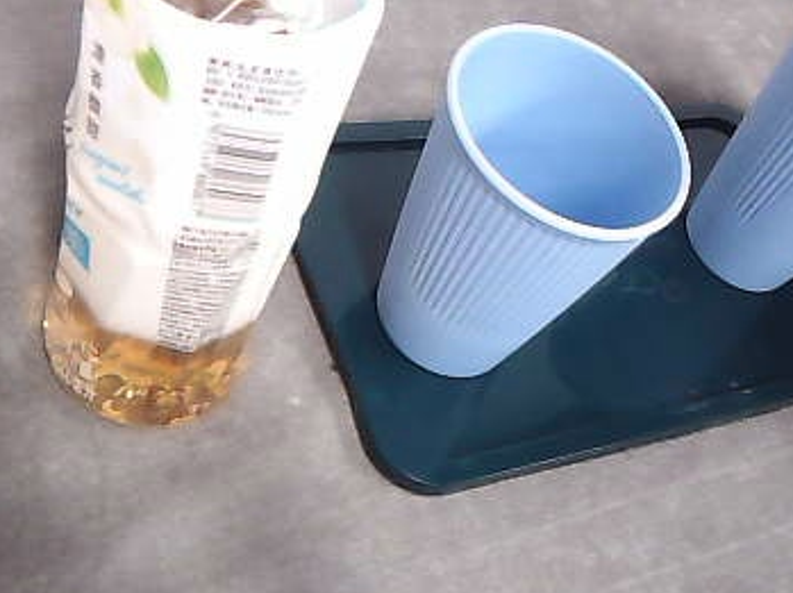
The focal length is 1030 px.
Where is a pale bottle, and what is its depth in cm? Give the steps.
Location: (210, 121)
Edge pixels: (67, 116), (329, 146)
Span in pixels = √((329 - 67)² + (146 - 116)²) = 264 px
Physical span ≈ 6.2 cm
Distance = focal length · physical span / span in pixels = 1030 · 6.2 / 264 = 24.2 cm
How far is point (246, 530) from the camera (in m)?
0.333
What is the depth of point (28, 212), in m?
0.358
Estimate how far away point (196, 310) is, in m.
0.280
